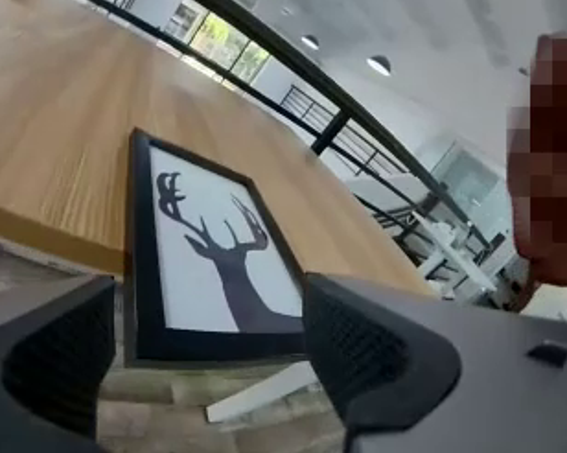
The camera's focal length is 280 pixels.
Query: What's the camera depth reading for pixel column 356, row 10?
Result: about 5.06 m
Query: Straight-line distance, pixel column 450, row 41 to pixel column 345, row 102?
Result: about 5.21 m
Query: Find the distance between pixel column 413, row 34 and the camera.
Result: about 4.89 m
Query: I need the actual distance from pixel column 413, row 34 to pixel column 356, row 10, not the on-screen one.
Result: about 1.37 m
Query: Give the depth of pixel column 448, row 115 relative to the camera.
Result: about 5.35 m
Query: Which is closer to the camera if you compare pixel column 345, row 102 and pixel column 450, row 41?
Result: pixel column 345, row 102
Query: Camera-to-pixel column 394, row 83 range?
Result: about 6.07 m
